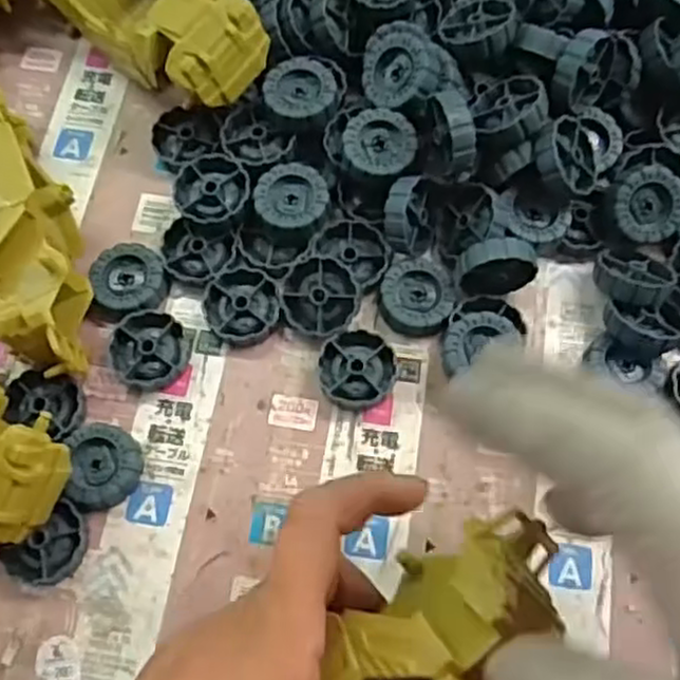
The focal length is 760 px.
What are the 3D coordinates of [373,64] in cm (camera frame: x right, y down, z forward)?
(1.7, -14.3, 40.1)

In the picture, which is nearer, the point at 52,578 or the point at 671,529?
the point at 671,529

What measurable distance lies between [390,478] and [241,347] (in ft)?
0.47

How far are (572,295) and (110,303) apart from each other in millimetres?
239

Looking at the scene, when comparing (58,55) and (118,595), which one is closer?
(118,595)

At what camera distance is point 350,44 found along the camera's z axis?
424 millimetres

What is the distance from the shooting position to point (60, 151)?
43.8 centimetres

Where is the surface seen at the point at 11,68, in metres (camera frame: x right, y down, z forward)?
(-0.196, -0.162, 0.465)

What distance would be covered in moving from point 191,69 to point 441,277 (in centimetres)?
16.1

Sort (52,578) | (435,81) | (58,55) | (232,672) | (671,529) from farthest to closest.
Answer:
(58,55) → (435,81) → (52,578) → (232,672) → (671,529)

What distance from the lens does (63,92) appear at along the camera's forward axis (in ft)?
1.49

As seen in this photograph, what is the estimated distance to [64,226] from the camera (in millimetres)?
414

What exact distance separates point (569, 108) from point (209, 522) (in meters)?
0.27

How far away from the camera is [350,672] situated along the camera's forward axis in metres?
0.25

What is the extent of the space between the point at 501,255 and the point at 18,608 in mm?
277

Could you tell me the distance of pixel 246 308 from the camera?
0.39m

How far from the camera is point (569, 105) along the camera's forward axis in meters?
0.39

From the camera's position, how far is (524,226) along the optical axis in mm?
385

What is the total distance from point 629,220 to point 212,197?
214 mm

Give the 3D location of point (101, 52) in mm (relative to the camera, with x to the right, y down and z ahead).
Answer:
(-141, -171, 464)

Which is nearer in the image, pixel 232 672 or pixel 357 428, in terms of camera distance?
pixel 232 672

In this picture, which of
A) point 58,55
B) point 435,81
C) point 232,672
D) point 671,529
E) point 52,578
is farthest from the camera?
point 58,55

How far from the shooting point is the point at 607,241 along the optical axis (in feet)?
1.32
